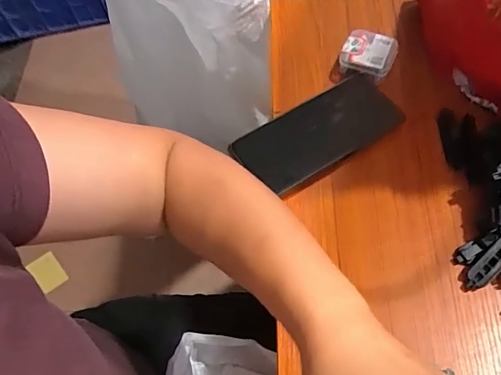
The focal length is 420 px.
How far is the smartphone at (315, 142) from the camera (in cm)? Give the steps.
Edges: (251, 172), (387, 96)
True size parallel to the image plane ≈ 15.5 cm
Size in the image = √((387 − 251)² + (172 − 96)²) = 156 px
Depth = focal length × true size ÷ size in the image = 420 × 15.5 ÷ 156 = 41.7 cm
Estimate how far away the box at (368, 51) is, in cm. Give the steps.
Edges: (342, 47), (394, 60)
True size parallel to the image plane ≈ 5.8 cm
Size in the image = √((394 − 342)² + (60 − 47)²) = 54 px
Depth = focal length × true size ÷ size in the image = 420 × 5.8 ÷ 54 = 45.1 cm
